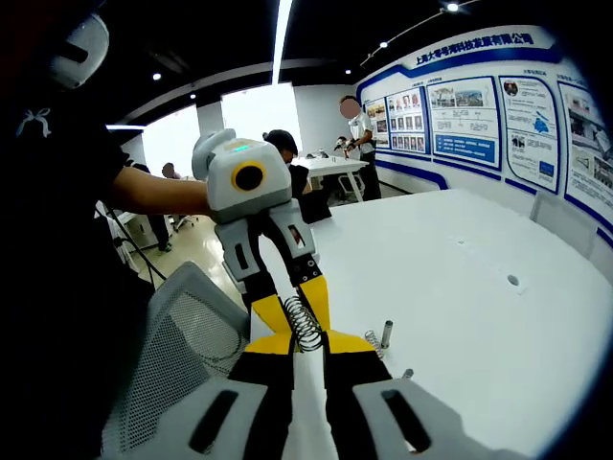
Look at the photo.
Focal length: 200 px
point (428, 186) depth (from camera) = 106.7 in
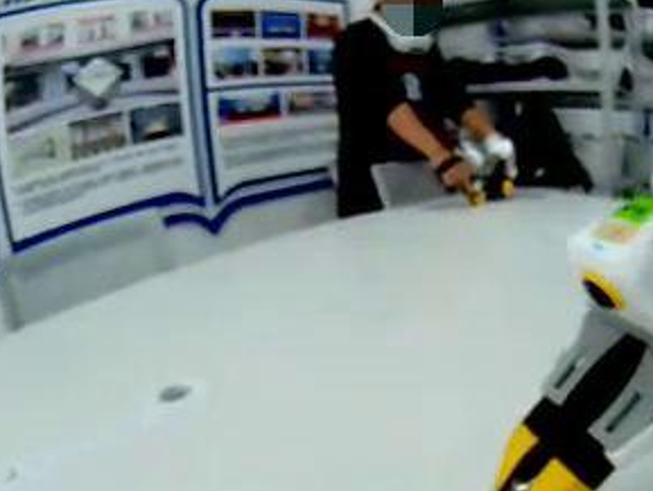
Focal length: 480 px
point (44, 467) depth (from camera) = 15.3 in
